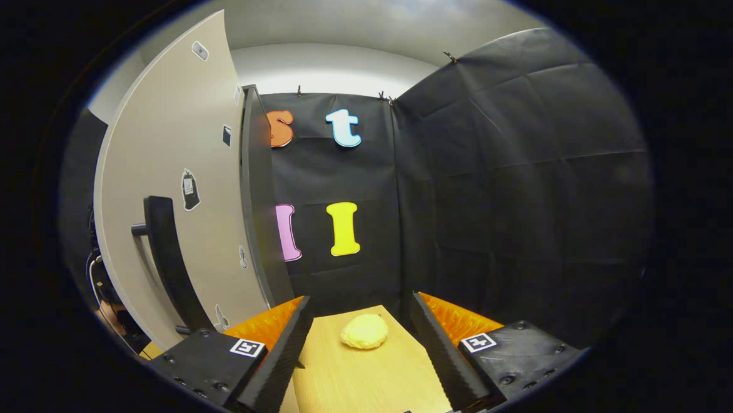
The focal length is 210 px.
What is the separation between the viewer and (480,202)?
0.187 metres

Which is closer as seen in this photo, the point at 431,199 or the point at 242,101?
the point at 242,101

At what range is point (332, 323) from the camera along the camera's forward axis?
19.4 centimetres

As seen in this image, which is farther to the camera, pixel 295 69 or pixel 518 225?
pixel 295 69

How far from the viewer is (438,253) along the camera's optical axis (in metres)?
0.243

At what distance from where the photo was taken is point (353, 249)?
0.280 m

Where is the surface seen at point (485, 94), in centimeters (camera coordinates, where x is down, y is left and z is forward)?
(-13.5, -12.8, 15.3)

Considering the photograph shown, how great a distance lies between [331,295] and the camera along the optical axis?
263 millimetres

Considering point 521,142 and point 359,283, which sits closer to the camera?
point 521,142

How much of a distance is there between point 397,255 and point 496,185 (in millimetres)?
193

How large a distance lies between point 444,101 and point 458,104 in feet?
0.080

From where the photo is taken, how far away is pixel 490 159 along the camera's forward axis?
16.9cm

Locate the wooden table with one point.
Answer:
(356, 384)

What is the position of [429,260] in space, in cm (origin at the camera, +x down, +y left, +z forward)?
(8.2, -8.7, 25.6)

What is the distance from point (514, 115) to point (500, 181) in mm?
77

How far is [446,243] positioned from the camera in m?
0.231

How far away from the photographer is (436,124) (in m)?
0.229

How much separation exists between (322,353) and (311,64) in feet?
1.572
